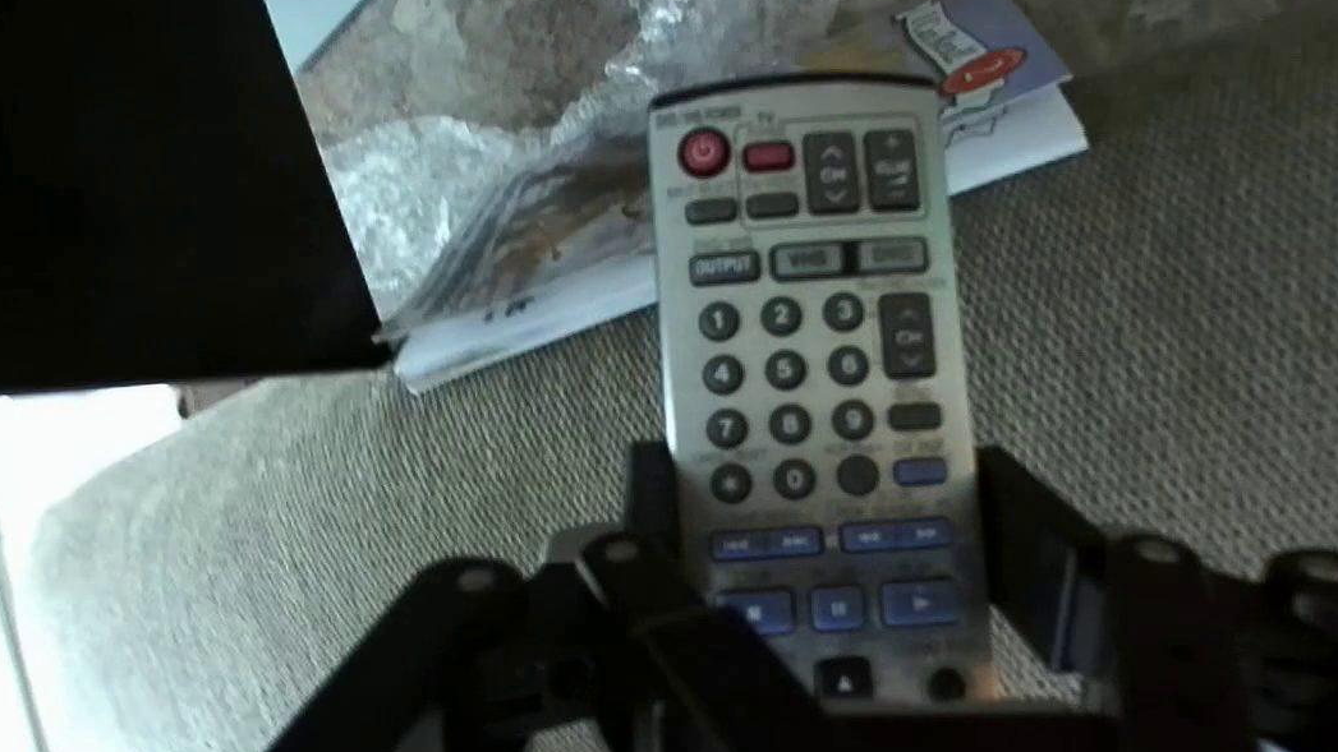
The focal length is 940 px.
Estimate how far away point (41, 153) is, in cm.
27.7
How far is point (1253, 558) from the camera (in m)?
0.216
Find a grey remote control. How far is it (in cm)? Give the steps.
Pixel: (808, 296)
Edge pixels: (665, 407), (965, 379)
Apparent size = √((965 − 665)² + (407 − 379)²) = 301 px
True size ≈ 5.0 cm
Depth = focal length × true size / apparent size = 940 × 5.0 / 301 = 15.6 cm
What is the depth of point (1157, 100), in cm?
25.1
